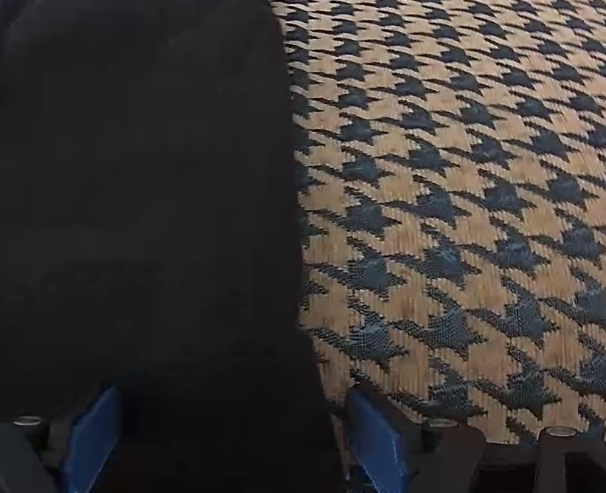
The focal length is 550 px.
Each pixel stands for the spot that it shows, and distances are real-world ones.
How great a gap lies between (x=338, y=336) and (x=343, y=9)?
0.196m

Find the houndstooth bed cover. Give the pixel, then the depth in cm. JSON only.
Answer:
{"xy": [556, 196], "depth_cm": 17.6}

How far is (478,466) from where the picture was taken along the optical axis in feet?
0.268

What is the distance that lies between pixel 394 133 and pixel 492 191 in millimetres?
45

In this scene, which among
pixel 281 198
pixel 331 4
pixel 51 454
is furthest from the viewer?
pixel 331 4

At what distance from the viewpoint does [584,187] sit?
17.6cm

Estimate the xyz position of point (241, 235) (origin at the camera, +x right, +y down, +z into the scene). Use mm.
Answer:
(-20, -3, 178)

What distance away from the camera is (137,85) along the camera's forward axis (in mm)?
235

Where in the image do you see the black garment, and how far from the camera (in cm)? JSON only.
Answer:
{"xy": [114, 167], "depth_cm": 20.6}

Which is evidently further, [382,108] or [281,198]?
[382,108]

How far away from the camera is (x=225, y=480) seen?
13.2 cm

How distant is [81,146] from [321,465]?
6.44 inches

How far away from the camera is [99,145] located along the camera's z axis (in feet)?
0.707

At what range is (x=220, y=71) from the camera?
232mm

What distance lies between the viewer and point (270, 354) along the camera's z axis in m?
0.157

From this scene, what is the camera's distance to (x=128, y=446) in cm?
13.4

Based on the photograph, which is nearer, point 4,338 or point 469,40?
point 4,338

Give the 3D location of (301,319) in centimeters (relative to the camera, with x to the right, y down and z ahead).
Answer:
(0.0, 2.2, 16.5)

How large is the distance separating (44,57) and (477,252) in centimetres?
23.9
